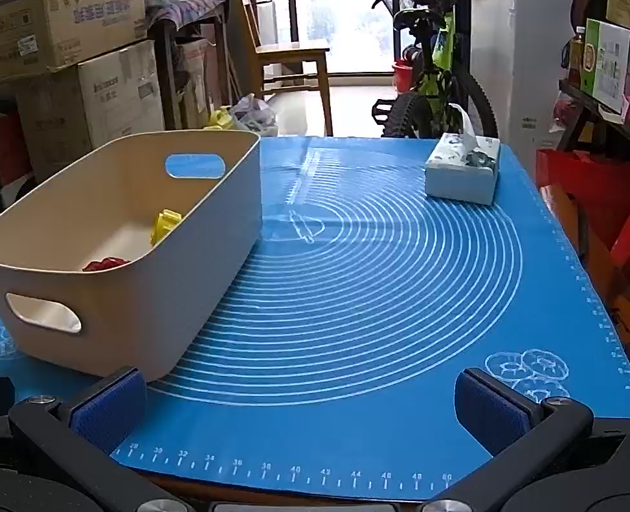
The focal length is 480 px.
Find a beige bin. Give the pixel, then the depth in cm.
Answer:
(206, 252), 39.1 cm

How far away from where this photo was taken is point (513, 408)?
10.0 centimetres

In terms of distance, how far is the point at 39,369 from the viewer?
14.68 inches

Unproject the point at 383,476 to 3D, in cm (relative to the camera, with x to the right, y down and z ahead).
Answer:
(4.4, 14.0, 28.3)

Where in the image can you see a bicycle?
(430, 65)

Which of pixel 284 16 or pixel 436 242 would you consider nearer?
pixel 436 242

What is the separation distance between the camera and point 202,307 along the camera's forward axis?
0.40 m

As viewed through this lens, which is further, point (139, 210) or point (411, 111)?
point (411, 111)

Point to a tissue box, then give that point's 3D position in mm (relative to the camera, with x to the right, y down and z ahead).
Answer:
[462, 168], at (186, -110, 584)

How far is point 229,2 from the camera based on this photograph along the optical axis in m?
1.94

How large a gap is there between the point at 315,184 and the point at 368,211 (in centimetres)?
11.2

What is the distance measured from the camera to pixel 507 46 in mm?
1475

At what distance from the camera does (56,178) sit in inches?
17.92

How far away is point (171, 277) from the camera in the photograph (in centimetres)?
34.0

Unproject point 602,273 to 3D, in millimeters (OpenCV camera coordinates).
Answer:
(532, 31, 783)

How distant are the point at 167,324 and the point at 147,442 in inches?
3.49

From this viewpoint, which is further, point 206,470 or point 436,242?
point 436,242

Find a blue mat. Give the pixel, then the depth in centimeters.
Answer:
(375,312), 42.6 centimeters

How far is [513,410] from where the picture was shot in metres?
0.10

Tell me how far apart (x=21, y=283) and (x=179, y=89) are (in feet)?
4.84

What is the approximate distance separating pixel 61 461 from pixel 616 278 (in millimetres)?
969
